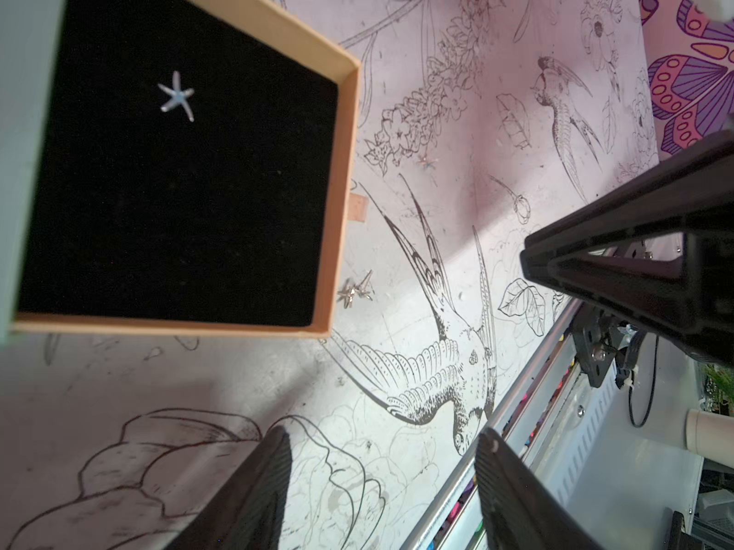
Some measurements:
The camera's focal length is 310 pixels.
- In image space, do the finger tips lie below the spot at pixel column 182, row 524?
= No.
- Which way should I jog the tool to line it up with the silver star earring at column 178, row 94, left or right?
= left
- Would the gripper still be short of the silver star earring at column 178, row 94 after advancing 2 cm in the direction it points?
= Yes.
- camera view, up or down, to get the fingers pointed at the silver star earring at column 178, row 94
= up
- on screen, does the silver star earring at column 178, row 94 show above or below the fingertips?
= Above.
